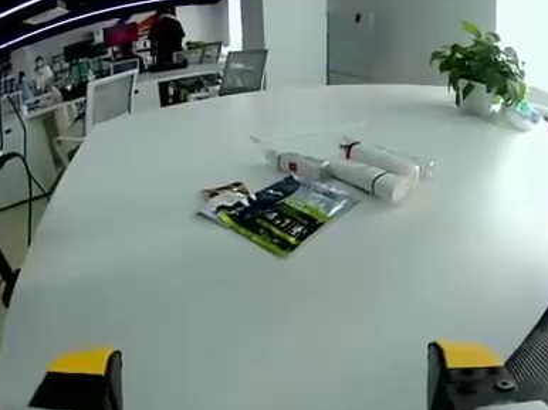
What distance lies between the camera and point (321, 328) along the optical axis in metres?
0.234

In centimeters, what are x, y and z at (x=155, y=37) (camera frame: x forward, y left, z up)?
(355.4, 169.3, 239.3)

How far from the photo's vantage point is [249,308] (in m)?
0.257

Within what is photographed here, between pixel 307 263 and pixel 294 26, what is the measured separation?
3037 millimetres

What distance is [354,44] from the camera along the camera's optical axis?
3.178 m

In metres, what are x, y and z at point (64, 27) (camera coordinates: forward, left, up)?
(4.035, 4.131, 3.518)

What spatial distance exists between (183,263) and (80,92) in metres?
2.467

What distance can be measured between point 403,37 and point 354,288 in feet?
10.765

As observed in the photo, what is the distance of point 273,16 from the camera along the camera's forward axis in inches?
100.34

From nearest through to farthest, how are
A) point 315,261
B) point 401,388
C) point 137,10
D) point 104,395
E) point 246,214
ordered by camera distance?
point 104,395 < point 401,388 < point 315,261 < point 246,214 < point 137,10

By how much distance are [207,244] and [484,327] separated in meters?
0.307

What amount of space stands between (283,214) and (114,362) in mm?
302

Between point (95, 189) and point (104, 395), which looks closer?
point (104, 395)

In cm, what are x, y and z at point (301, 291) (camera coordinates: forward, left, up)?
(27.2, -2.6, -8.1)

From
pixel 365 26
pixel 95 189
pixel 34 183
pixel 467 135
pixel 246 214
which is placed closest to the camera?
pixel 246 214

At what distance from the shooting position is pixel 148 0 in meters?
4.504

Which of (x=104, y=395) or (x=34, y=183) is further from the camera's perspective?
(x=34, y=183)

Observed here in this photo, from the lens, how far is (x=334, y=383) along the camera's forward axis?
0.189 metres

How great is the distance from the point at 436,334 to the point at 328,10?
13.469 ft

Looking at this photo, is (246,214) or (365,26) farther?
(365,26)

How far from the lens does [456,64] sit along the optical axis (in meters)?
0.865

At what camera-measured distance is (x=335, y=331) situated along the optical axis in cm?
23.1

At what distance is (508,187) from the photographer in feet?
1.395
